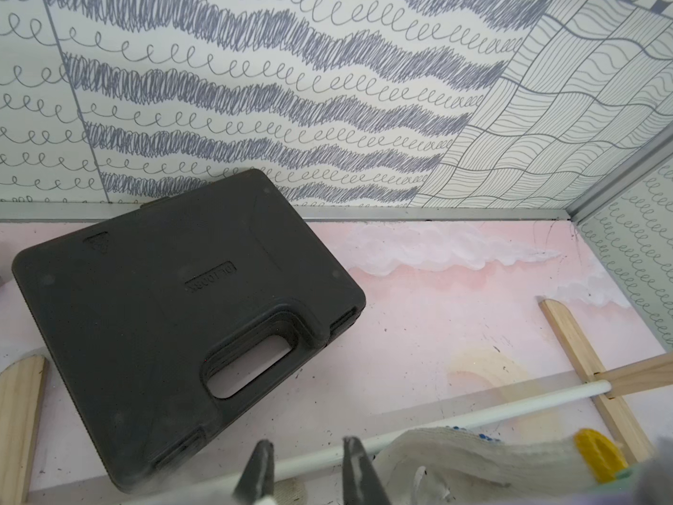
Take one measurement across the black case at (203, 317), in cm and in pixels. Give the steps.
True size: about 18.4 cm
Edges: (149, 204), (247, 408)
Apparent size = sqrt((247 - 149)^2 + (408 - 204)^2) = 226 px
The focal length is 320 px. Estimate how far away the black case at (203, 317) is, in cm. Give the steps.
Distance from the camera = focal length * true size / apparent size = 320 * 18.4 / 226 = 26.1 cm
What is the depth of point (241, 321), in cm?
25.5
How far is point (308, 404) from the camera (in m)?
0.300
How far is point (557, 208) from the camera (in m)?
0.625
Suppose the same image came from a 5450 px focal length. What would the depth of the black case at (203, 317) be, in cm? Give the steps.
Distance from the camera = focal length * true size / apparent size = 5450 * 18.4 / 226 = 443.7 cm
